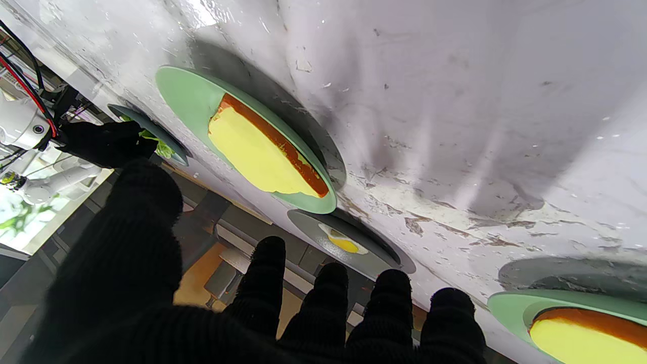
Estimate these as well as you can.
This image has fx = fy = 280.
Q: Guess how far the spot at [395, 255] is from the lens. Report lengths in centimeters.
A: Seen from the camera, the spot at [395, 255] lies at a depth of 32.1 cm.
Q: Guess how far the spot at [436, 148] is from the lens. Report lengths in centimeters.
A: Seen from the camera, the spot at [436, 148] lies at a depth of 13.1 cm.
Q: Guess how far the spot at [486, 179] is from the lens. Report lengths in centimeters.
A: Seen from the camera, the spot at [486, 179] lies at a depth of 12.9 cm.
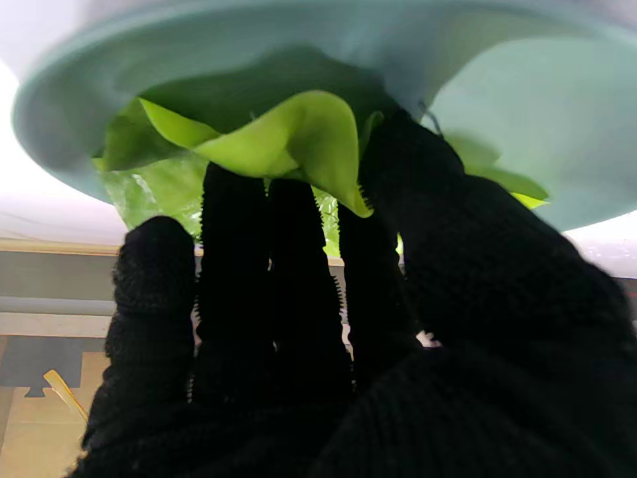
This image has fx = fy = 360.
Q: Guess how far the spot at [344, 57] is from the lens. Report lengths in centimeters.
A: Seen from the camera, the spot at [344, 57] lies at a depth of 7.1 cm.
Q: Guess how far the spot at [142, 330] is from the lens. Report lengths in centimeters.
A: Seen from the camera, the spot at [142, 330] lies at a depth of 8.8 cm.
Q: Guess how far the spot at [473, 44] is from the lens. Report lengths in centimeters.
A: Seen from the camera, the spot at [473, 44] lies at a depth of 6.6 cm.
